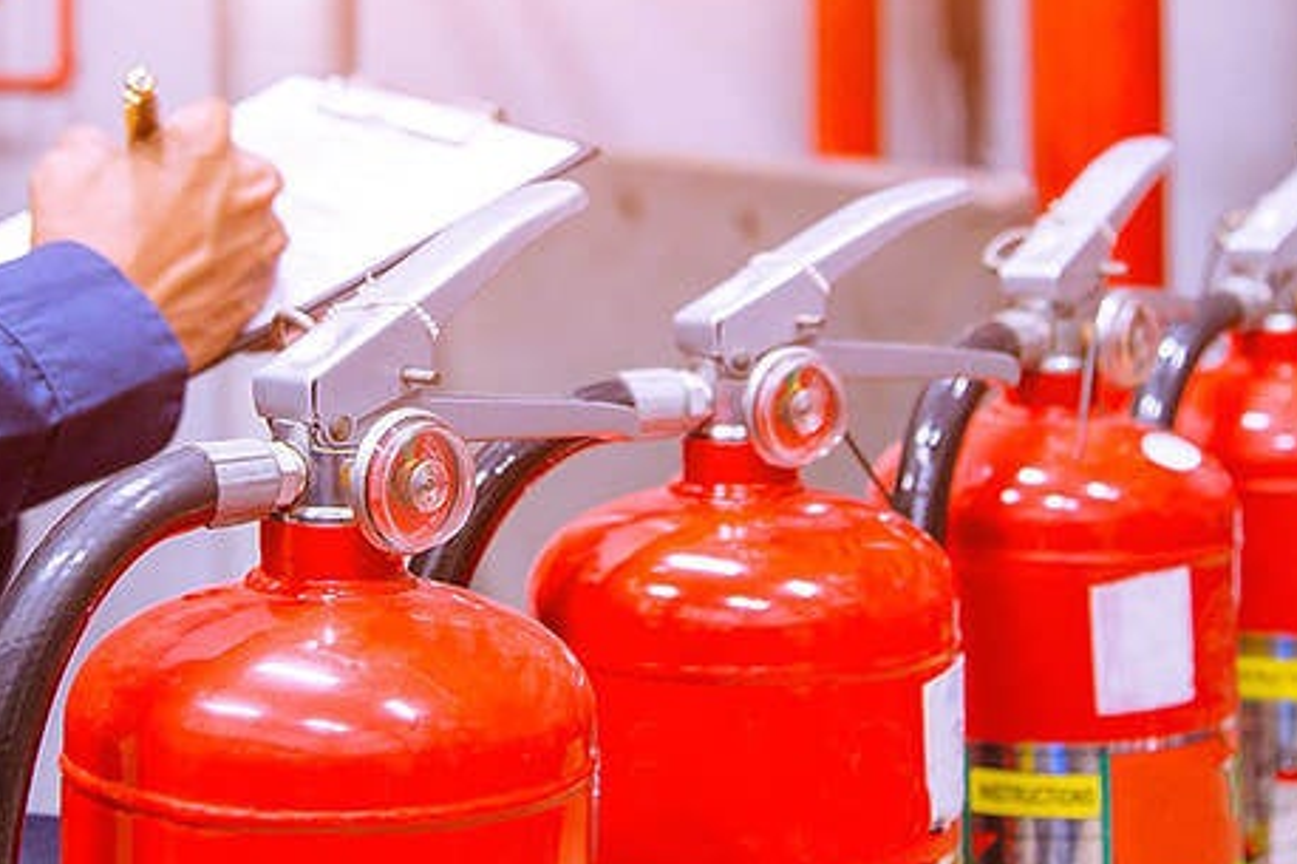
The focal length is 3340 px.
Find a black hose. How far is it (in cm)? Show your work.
Location: (944, 434)
Endpoints: (910, 519), (992, 321)
Size in the image = sqrt((992 - 910)^2 + (519 - 321)^2) = 214 px
True size: about 7.7 cm
Depth = focal length * true size / size in the image = 3340 * 7.7 / 214 = 120.2 cm
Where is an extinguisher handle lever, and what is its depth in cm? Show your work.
Location: (403, 315)
Endpoints: (273, 420), (570, 182)
Size in the image = sqrt((570 - 273)^2 + (420 - 182)^2) = 381 px
True size: about 11.7 cm
Depth = focal length * true size / size in the image = 3340 * 11.7 / 381 = 102.6 cm
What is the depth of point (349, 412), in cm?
101.5
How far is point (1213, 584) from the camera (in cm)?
123.5
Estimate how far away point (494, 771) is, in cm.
97.3
